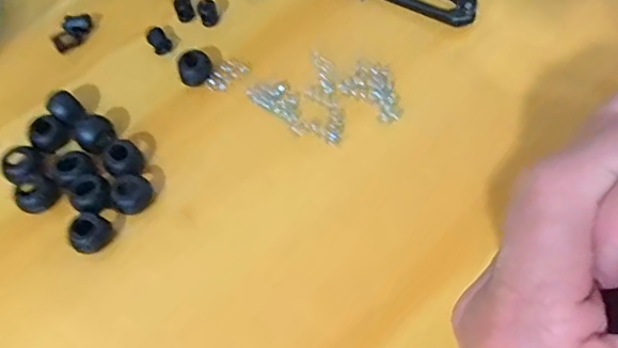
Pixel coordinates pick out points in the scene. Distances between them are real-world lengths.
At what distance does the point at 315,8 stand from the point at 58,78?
13.3cm

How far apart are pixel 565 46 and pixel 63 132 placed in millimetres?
239

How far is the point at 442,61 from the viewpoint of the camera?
281mm

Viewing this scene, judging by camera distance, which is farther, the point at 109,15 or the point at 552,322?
the point at 109,15

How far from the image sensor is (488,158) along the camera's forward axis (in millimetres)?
256

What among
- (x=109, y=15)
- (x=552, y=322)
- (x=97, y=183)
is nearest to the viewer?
(x=552, y=322)

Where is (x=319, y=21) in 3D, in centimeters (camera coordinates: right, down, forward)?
(0.5, -7.7, 30.2)

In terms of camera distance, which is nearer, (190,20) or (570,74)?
(570,74)

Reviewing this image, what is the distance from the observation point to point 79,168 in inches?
10.19

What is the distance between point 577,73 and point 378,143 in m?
0.101

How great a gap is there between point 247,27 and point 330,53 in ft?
0.158

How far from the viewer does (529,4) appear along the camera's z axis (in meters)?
0.296

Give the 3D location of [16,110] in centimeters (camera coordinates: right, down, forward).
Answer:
(-14.1, -3.1, 29.0)

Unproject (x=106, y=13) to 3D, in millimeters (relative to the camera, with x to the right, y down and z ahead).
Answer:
(-107, -85, 316)

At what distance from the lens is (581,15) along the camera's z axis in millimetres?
291

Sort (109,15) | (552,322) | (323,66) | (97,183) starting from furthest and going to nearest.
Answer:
(109,15), (323,66), (97,183), (552,322)

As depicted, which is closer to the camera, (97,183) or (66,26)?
(97,183)

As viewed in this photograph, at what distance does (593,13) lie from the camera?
29.2 centimetres

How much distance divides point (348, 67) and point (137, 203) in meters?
0.116

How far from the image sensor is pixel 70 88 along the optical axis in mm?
294

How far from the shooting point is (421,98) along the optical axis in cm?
27.3

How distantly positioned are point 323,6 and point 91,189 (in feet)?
0.479

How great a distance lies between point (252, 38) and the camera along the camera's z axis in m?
0.302
